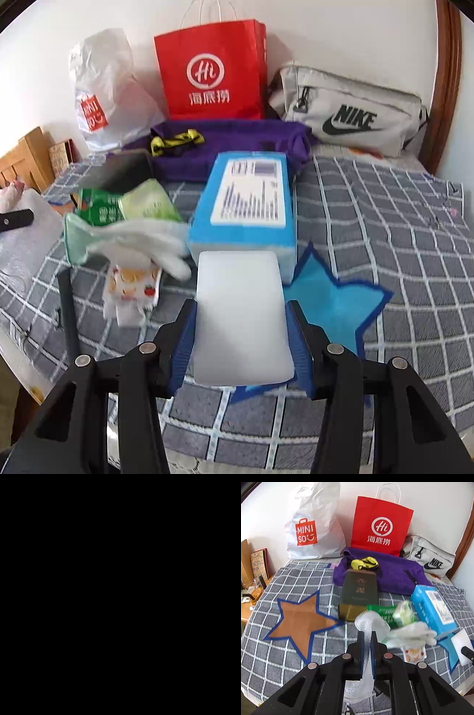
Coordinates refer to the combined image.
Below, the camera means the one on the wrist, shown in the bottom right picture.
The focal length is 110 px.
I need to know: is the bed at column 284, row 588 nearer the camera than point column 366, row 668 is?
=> no
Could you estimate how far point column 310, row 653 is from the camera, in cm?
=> 18.2 cm
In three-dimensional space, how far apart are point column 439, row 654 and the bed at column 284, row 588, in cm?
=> 48.3 cm
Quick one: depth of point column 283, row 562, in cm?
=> 57.1 cm
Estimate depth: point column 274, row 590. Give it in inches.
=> 10.7 in
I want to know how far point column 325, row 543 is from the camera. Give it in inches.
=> 13.9 in
